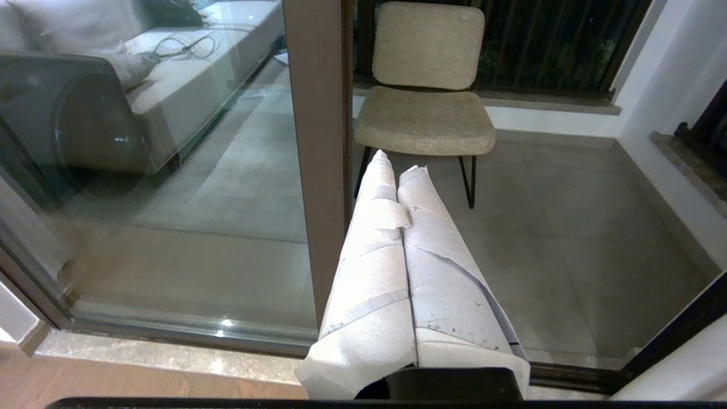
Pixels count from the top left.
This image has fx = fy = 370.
| the surface at (17, 117) depth estimate | 62.8 centimetres |
| sensor-to-surface at (124, 351) distance | 112.6 centimetres |
| the surface at (437, 108) distance from lens | 180.5 centimetres |
| foreground pick, the surface at (634, 201) vs the surface at (583, 381) | The surface at (583, 381) |
| farther from camera (the surface at (134, 223) vs the surface at (582, 236)) | The surface at (582, 236) |
| the surface at (583, 381) ↔ the surface at (124, 351) distance | 141.9 centimetres |
| 3D dist the surface at (134, 223) to the surface at (437, 108) | 142.3 centimetres |
